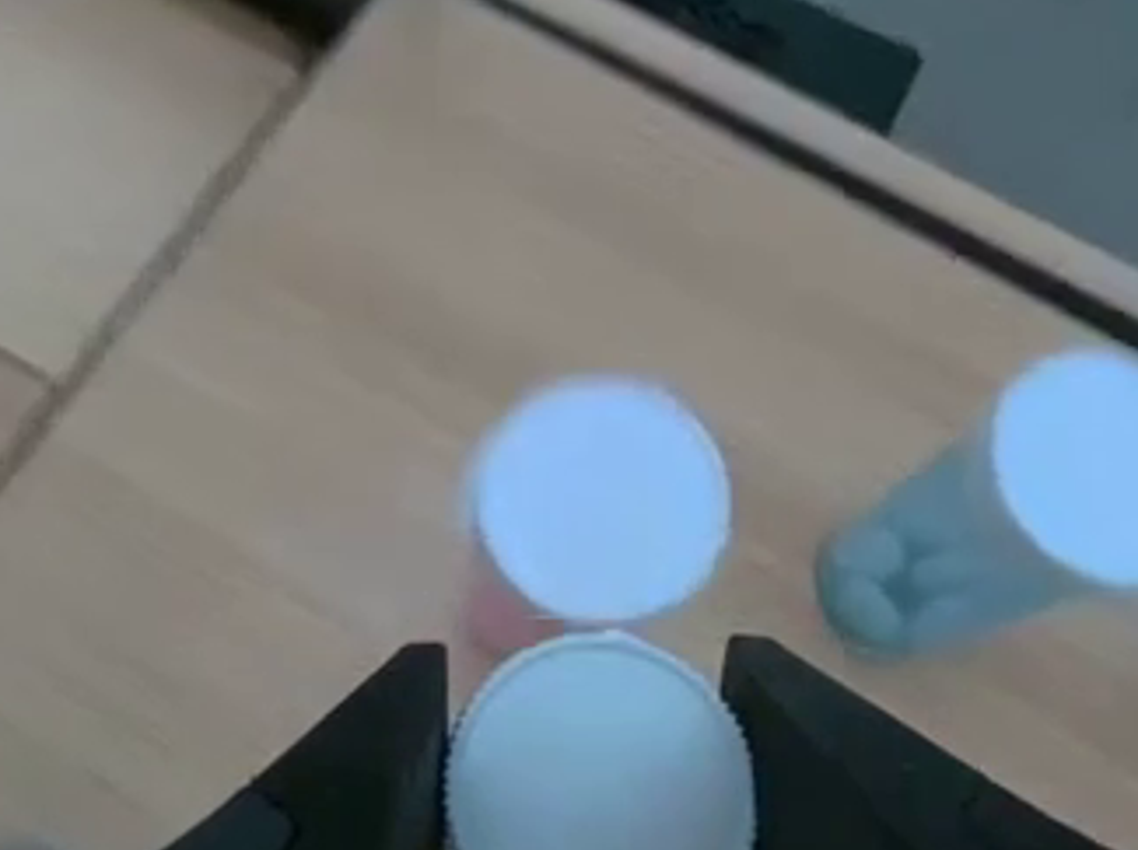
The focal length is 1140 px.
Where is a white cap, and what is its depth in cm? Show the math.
Position in the image: (597, 774)
Edge pixels: (446, 797), (751, 797)
Span in the image = 751 - 446 = 305 px
True span ≈ 2.5 cm
Depth = focal length * true span / span in the image = 1140 * 2.5 / 305 = 9.3 cm
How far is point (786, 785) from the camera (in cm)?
8.5
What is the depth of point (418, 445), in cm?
18.1
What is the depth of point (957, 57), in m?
1.256
